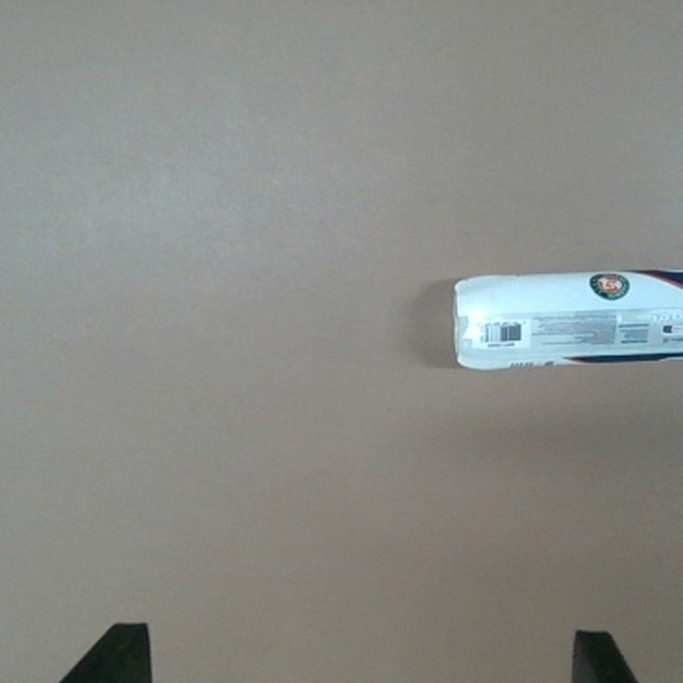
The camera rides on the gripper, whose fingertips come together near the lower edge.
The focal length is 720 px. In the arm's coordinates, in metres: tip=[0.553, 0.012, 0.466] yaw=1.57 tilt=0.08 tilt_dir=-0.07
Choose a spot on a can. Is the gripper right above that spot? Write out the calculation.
Can: pixel (643, 313)
Where the gripper would land: (398, 383)
Offset right in the image: about 0.188 m
Offset up in the image: about 0.059 m
Image right, in the arm's axes = (cos(yaw), sin(yaw)) = (cos(1.57), sin(1.57)) = (0.001, 1.000)
Image up, in the arm's axes = (-sin(yaw), cos(yaw)) = (-1.000, 0.001)
Move = offset right * image right + offset up * image up = 0.188 * (0.001, 1.000) + 0.059 * (-1.000, 0.001) = (-0.059, 0.188) m
Goal = tip + move = (0.553, 0.012) + (-0.059, 0.188) = (0.494, 0.200) m
Length of the move = sqrt((-0.059)^2 + 0.188^2) = 0.197 m
Lined up (within 0.02 m)? 0.197 >= 0.02, so no
